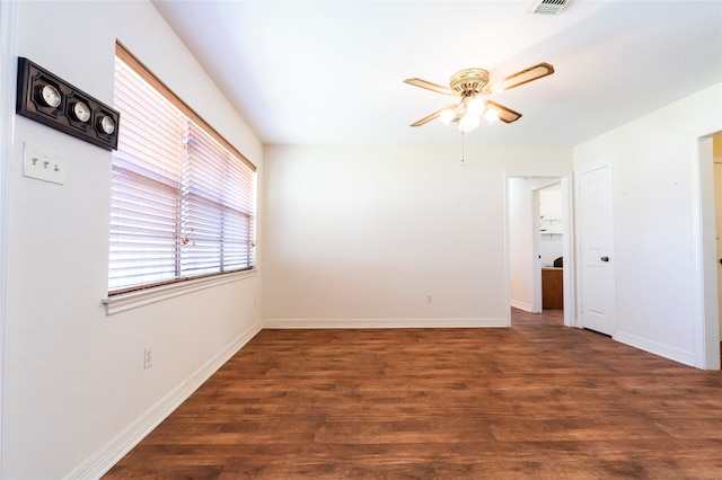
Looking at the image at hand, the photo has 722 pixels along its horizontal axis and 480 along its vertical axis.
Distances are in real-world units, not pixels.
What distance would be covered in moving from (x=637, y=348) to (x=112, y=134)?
15.7 feet

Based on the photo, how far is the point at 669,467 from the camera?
145cm

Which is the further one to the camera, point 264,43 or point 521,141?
point 521,141

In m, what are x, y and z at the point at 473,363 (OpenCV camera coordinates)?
(1.04, 1.15, 2.75)

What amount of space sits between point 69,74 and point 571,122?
4.15 meters

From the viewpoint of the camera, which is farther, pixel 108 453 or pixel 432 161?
pixel 432 161

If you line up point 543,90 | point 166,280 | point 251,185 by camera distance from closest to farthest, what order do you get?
point 166,280 → point 543,90 → point 251,185

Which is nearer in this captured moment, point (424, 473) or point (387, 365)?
point (424, 473)

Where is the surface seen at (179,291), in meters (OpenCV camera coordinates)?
(-1.23, 0.35, 2.02)

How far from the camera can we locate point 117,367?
1.49 metres

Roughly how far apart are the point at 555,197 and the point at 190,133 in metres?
6.89

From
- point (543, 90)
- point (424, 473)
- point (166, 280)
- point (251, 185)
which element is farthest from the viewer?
point (251, 185)

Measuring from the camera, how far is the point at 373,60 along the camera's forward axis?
219 cm

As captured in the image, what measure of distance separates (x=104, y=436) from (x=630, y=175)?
4.94 meters

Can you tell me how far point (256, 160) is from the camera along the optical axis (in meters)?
3.77

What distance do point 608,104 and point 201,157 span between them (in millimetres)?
3789

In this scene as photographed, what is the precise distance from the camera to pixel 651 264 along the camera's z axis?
3.08 metres

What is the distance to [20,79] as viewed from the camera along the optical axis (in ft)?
3.37

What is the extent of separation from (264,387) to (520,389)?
6.38 ft

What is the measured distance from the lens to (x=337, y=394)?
7.06 ft

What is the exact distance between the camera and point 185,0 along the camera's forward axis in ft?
5.55

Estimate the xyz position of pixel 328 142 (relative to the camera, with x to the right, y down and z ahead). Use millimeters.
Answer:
(-429, -1302, 3951)

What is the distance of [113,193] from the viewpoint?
1.50m
